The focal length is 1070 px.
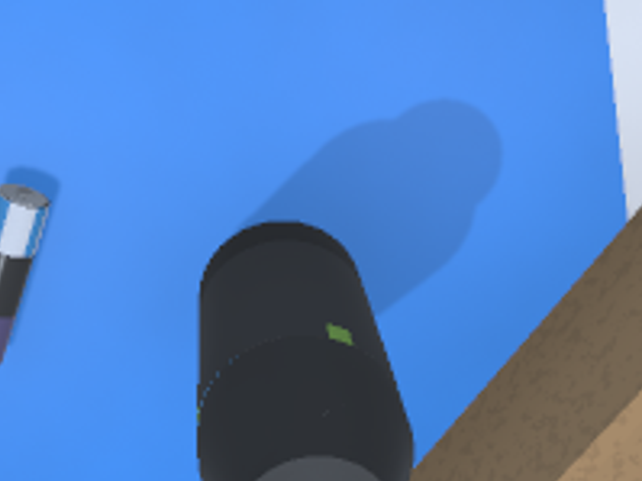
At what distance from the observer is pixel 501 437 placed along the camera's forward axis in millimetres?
294

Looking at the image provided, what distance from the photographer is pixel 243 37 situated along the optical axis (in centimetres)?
27.2

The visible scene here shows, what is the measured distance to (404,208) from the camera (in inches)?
11.56

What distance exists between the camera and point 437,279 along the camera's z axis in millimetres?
302
